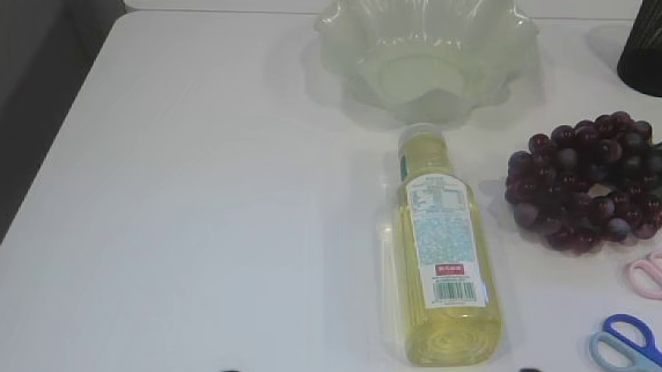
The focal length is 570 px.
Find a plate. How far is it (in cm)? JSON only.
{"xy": [428, 53], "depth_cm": 61.1}
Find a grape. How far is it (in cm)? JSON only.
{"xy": [597, 182], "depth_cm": 46.5}
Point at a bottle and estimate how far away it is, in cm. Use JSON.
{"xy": [442, 249], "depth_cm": 37.1}
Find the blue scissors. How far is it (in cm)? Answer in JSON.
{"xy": [657, 366], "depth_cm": 38.2}
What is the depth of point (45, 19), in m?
0.748
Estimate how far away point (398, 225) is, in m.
0.402
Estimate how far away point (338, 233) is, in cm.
46.0
